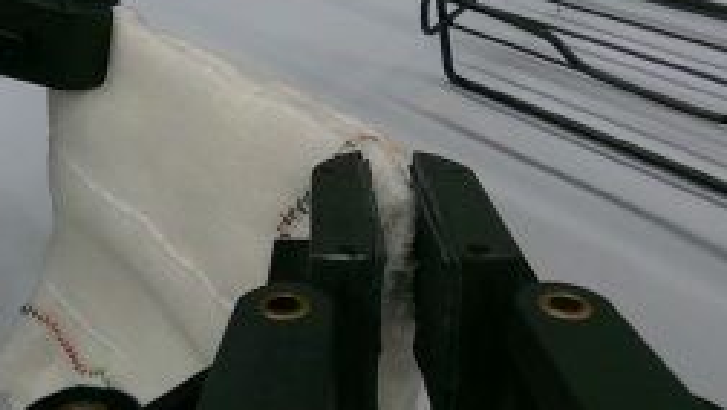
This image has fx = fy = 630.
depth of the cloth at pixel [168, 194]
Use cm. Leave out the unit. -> 15.0
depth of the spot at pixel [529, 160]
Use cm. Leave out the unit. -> 25.8
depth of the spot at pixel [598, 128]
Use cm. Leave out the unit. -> 26.4
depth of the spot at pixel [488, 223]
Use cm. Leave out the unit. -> 8.4
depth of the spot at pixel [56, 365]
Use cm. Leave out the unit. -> 20.3
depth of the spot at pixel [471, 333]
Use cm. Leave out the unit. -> 7.8
